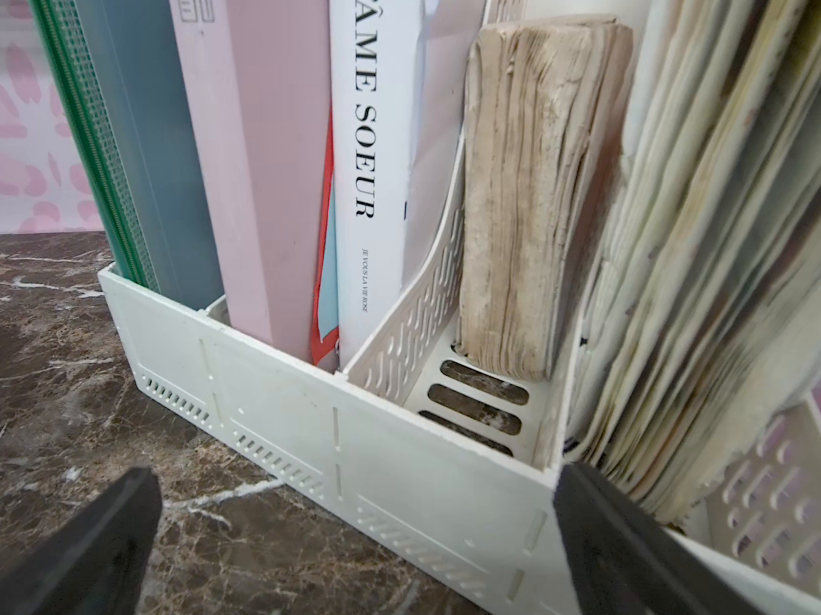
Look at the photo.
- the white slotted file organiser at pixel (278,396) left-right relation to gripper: Left.
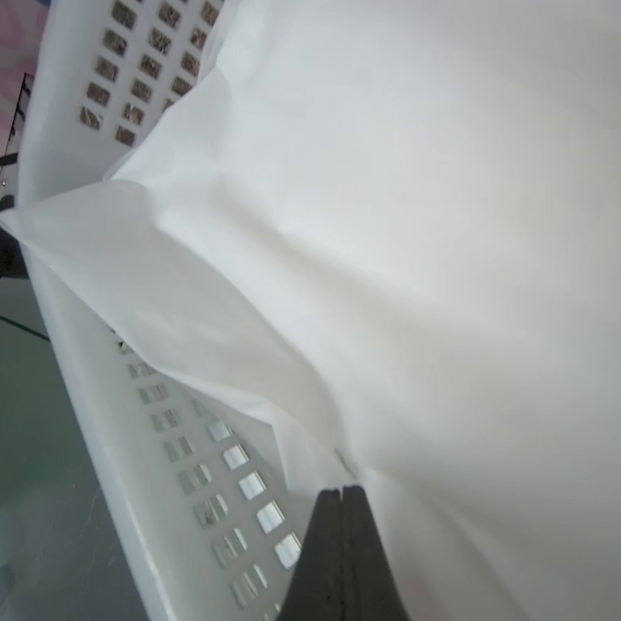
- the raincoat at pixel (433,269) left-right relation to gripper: Right.
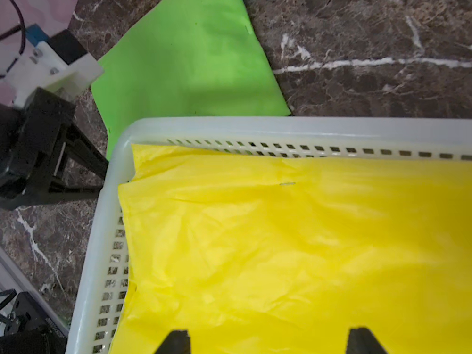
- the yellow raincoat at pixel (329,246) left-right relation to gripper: Right.
